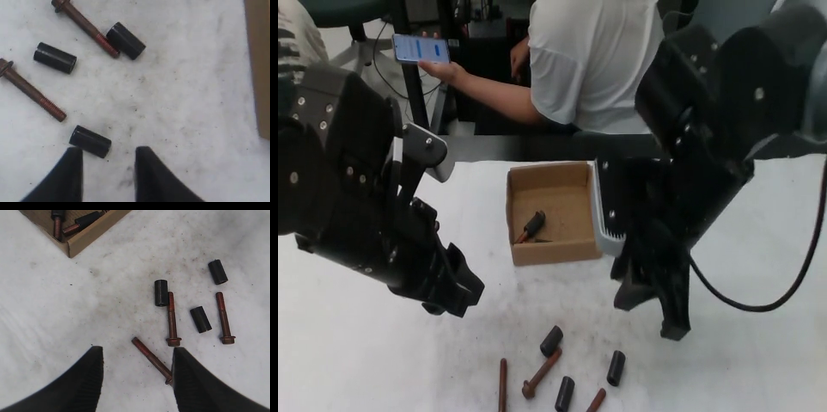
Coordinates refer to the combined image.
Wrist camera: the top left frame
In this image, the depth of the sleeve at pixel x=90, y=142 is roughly 239 mm.
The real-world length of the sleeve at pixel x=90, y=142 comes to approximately 35 mm.
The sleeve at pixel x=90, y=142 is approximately 17 mm in width.
